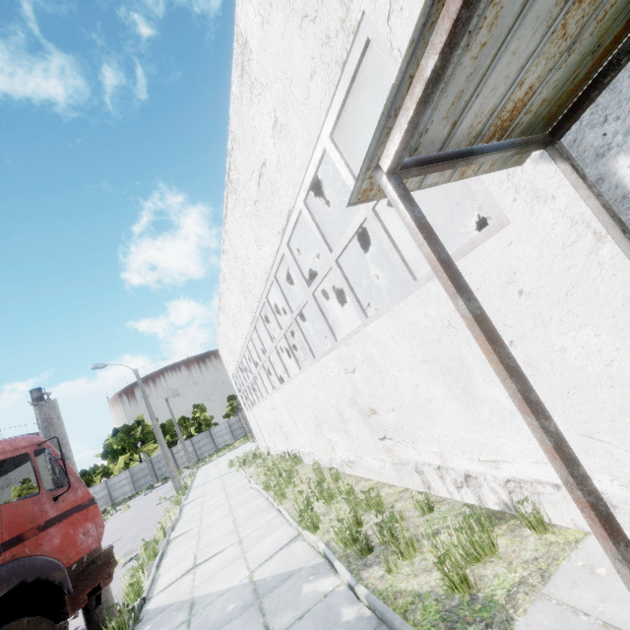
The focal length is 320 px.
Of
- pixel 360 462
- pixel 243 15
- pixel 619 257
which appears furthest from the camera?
pixel 360 462

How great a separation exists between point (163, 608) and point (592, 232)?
26.6 ft

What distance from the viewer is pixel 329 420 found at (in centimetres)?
770

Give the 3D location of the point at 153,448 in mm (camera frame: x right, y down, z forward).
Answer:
(-24611, 20272, 47875)

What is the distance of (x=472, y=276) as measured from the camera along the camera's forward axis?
2.98 metres

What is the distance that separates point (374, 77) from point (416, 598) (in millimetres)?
8012

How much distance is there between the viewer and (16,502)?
4809 millimetres

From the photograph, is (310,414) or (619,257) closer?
(619,257)

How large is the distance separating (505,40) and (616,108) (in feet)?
3.77

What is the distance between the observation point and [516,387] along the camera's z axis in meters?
1.22

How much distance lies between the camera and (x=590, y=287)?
87.4 inches

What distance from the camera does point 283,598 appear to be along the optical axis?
163 inches

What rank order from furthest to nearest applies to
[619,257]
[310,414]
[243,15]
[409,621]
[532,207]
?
[310,414] > [243,15] > [409,621] > [532,207] > [619,257]

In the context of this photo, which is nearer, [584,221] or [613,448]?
[584,221]

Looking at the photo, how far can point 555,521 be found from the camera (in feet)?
10.2

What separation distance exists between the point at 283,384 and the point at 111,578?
5.99 meters

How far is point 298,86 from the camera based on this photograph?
4.27 meters

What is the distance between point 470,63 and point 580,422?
2796 mm

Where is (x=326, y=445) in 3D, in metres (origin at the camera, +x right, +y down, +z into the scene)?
(0.31, 3.55, 8.56)

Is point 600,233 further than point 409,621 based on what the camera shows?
No

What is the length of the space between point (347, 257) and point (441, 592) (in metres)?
13.4

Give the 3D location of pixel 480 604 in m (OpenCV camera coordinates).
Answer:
(1.42, 2.48, 2.69)

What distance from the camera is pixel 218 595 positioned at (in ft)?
16.8
